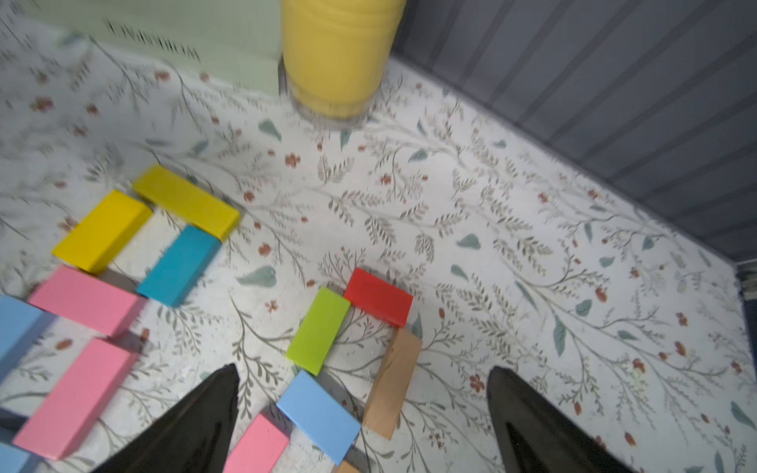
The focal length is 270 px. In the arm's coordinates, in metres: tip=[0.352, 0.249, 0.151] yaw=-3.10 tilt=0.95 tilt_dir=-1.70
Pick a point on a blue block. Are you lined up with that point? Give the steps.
Blue block: pixel (306, 403)
Spot straight below the gripper: (327, 377)
Error right in the image ≈ -0.016 m
Error up in the image ≈ -0.015 m
Image right, in the arm's axes = (cos(yaw), sin(yaw)) = (cos(-3.10), sin(-3.10)) = (-0.999, -0.042)
Image up, in the arm's axes = (-sin(yaw), cos(yaw)) = (0.042, -0.999)
Move = error right * image right + error up * image up = -0.016 * (-0.999, -0.042) + (-0.015) * (0.042, -0.999) = (0.015, 0.016) m
Target = tip + move = (0.352, 0.249) + (0.015, 0.016) = (0.367, 0.265) m
Distance to move = sqrt(0.015^2 + 0.016^2) = 0.022 m
Lined up (within 0.02 m)? 0.022 >= 0.02, so no
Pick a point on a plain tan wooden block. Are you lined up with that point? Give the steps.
Plain tan wooden block: pixel (400, 358)
Spot straight below the gripper: (327, 377)
Error right in the image ≈ 0.060 m
Error up in the image ≈ 0.014 m
Image right, in the arm's axes = (cos(yaw), sin(yaw)) = (cos(-3.10), sin(-3.10)) = (-0.999, -0.042)
Image up, in the arm's axes = (-sin(yaw), cos(yaw)) = (0.042, -0.999)
Move = error right * image right + error up * image up = 0.060 * (-0.999, -0.042) + 0.014 * (0.042, -0.999) = (-0.059, -0.017) m
Target = tip + move = (0.352, 0.249) + (-0.059, -0.017) = (0.293, 0.232) m
Distance to move = sqrt((-0.059)^2 + (-0.017)^2) = 0.061 m
Lined up (within 0.02 m)? 0.061 >= 0.02, so no
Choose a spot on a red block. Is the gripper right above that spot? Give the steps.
Red block: pixel (371, 294)
Spot straight below the gripper: (327, 377)
Error right in the image ≈ 0.034 m
Error up in the image ≈ 0.063 m
Image right, in the arm's axes = (cos(yaw), sin(yaw)) = (cos(-3.10), sin(-3.10)) = (-0.999, -0.042)
Image up, in the arm's axes = (-sin(yaw), cos(yaw)) = (0.042, -0.999)
Move = error right * image right + error up * image up = 0.034 * (-0.999, -0.042) + 0.063 * (0.042, -0.999) = (-0.031, -0.064) m
Target = tip + move = (0.352, 0.249) + (-0.031, -0.064) = (0.321, 0.185) m
Distance to move = sqrt((-0.031)^2 + (-0.064)^2) = 0.071 m
Lined up (within 0.02 m)? 0.071 >= 0.02, so no
